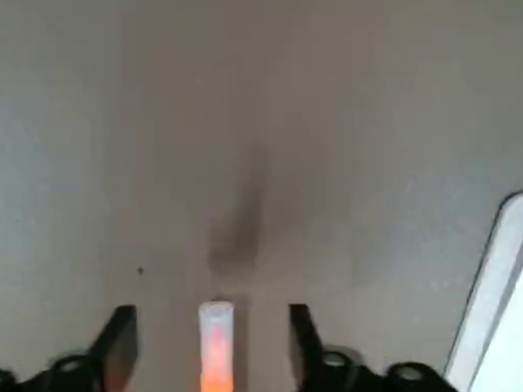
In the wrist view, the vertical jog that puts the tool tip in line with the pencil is 4cm down.
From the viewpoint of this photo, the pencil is 18cm away.
